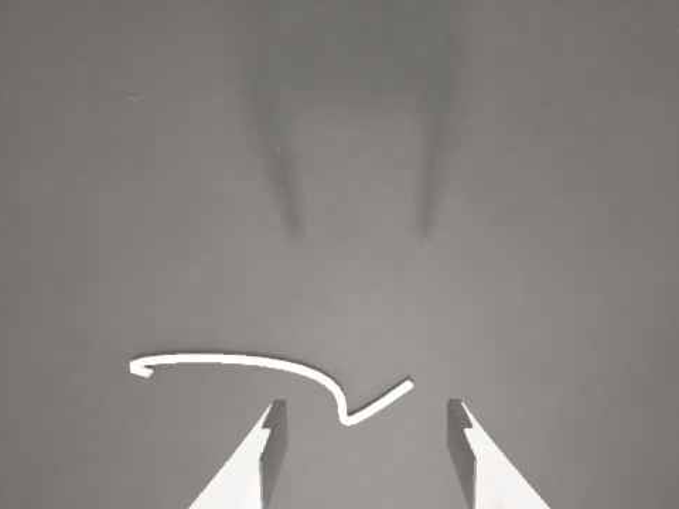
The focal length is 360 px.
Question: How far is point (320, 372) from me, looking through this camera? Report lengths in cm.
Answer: 24.0 centimetres.

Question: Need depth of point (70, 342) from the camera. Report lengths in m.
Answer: 0.254 metres.

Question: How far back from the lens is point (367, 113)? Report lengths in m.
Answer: 0.224 metres.

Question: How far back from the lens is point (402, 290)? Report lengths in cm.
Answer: 23.0 centimetres.

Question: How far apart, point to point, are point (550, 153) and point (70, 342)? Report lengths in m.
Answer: 0.336 metres.

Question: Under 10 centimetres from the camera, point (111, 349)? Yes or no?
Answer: No.

